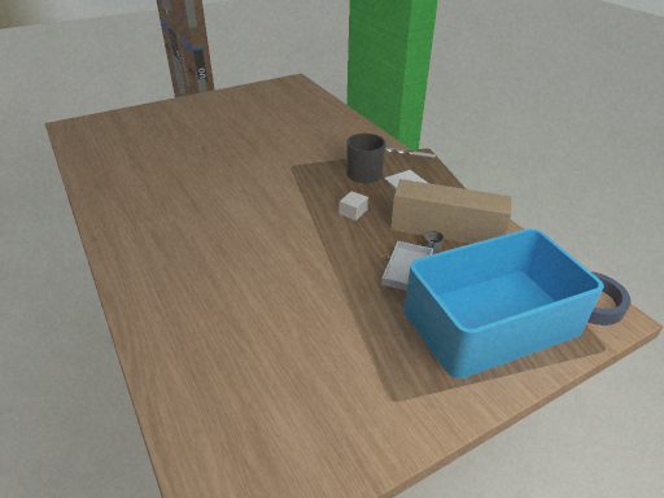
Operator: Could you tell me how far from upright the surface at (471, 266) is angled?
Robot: ~0°
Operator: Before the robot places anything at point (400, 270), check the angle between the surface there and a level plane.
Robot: ~0°
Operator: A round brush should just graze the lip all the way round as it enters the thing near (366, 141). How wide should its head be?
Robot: ~2.9 in
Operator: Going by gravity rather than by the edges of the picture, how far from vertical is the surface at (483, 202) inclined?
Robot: ~89°
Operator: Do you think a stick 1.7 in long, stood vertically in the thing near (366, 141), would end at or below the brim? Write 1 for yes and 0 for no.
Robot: 1
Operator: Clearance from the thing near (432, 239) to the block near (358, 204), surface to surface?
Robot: ~5.5 in
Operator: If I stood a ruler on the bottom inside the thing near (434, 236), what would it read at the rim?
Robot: ~0.7 in
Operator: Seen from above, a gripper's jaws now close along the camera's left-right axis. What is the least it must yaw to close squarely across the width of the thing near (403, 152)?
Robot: ~73°
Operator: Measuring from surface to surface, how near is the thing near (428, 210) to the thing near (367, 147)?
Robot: ~4.7 in
